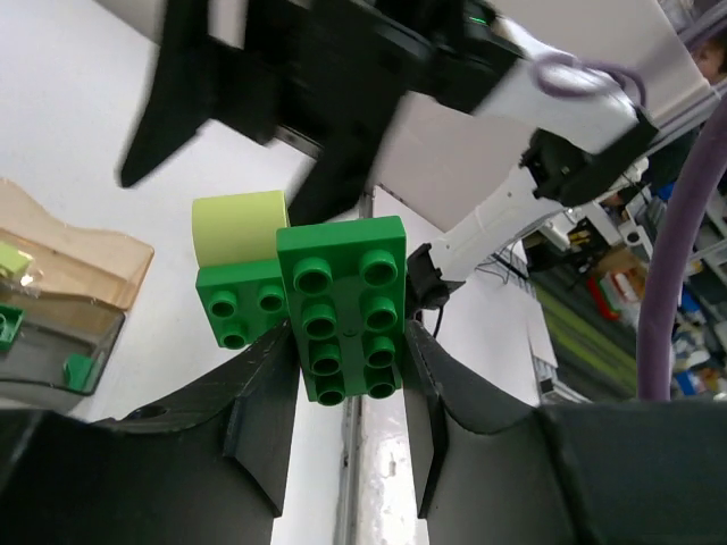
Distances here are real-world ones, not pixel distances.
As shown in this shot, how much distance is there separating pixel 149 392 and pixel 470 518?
0.449 metres

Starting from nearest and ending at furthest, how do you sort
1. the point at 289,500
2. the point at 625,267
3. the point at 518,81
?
the point at 518,81
the point at 289,500
the point at 625,267

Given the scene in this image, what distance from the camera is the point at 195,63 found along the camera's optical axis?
227mm

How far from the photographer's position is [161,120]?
0.223 m

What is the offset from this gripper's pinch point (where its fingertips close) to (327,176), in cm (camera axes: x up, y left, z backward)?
(6.7, 1.3, -6.9)

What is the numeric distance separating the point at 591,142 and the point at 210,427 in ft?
1.568

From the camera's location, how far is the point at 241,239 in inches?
5.86

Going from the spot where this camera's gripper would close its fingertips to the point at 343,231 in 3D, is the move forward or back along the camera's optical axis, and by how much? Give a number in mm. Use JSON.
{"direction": "back", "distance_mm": 38}

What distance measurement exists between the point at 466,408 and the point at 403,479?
22.98 inches

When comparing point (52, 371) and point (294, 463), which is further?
point (294, 463)

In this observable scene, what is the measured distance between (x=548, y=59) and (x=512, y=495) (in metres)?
0.395

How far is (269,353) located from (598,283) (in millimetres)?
5398

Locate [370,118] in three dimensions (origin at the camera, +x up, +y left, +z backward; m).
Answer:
(0.076, -0.002, -0.211)

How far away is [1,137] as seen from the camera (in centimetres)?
46.3

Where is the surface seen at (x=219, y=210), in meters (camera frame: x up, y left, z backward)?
(0.023, 0.050, -0.150)

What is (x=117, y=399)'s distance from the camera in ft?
1.366

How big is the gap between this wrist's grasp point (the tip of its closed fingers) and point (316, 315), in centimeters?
3.4

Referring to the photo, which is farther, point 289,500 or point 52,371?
point 289,500

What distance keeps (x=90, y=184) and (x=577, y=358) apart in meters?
3.906

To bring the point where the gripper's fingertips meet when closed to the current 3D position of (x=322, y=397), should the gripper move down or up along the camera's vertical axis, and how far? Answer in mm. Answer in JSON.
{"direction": "down", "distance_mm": 22}

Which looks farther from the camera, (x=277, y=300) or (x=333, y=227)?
(x=277, y=300)

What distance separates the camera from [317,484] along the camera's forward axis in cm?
51.4

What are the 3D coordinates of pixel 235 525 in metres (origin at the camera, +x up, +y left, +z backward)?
(-0.044, 0.023, -0.078)

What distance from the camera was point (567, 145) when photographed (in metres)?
0.480

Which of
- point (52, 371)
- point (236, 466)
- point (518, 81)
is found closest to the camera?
point (236, 466)

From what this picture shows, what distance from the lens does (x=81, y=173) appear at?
1.654 ft

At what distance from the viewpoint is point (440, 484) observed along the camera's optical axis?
70 millimetres
